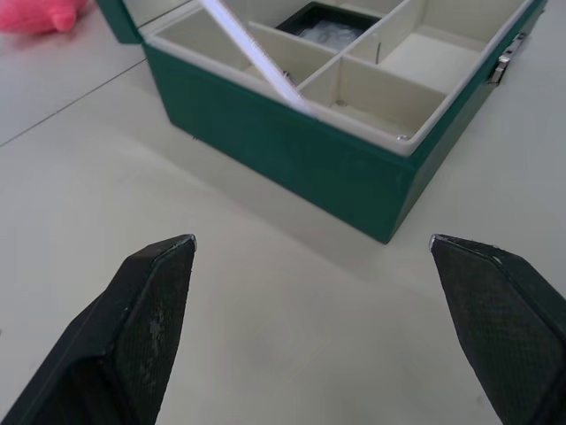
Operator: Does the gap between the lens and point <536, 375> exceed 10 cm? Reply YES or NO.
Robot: NO
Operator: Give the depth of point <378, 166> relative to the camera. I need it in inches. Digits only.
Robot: 5.6
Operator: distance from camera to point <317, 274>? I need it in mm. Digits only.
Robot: 169
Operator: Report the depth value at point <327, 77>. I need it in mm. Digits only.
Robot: 220
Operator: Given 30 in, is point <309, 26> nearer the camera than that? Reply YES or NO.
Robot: YES
